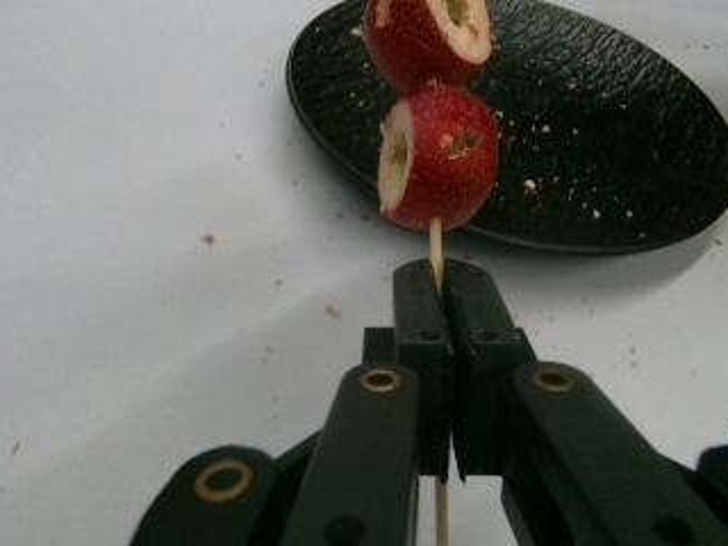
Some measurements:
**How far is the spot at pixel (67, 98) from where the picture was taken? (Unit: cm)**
22.5

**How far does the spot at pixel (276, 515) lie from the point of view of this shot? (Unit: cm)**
5.8

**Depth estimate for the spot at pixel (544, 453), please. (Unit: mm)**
58

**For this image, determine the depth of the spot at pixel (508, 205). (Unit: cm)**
18.9

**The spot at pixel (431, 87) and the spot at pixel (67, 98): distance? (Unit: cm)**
20.3

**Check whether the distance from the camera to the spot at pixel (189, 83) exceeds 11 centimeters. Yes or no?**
Yes

